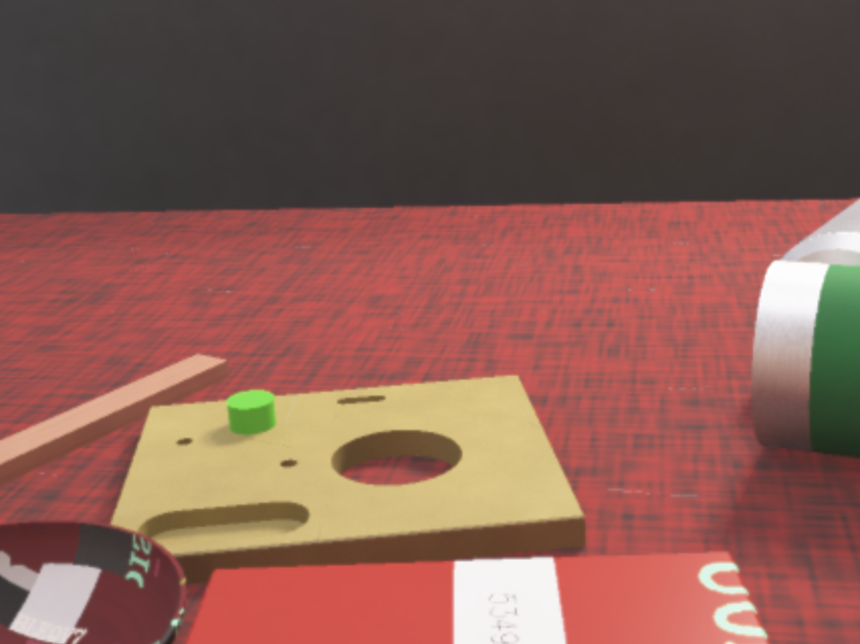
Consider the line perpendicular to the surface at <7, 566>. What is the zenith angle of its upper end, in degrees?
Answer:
45
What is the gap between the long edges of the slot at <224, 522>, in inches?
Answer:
0.7
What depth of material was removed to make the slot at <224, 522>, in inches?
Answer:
0.2
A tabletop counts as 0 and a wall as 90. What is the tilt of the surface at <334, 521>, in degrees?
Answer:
0
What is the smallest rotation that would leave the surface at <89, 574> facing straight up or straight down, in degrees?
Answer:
41
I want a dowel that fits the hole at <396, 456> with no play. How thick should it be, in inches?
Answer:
1.5
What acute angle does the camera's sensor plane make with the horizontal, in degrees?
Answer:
72
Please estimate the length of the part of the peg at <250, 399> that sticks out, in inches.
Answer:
0.3
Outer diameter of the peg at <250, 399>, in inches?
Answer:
0.6
